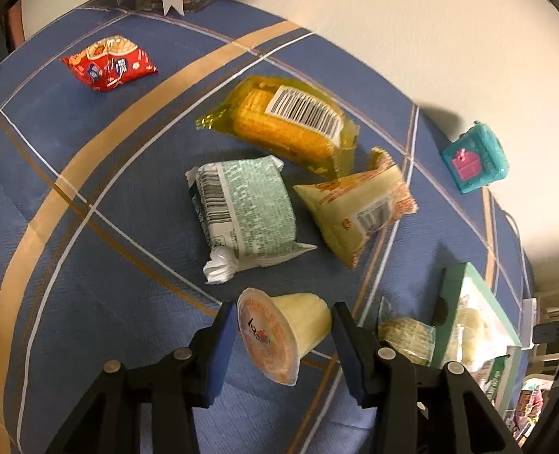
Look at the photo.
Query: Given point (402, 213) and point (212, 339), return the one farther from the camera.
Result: Point (402, 213)
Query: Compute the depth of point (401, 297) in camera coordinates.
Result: 7 in
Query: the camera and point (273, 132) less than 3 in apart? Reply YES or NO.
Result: NO
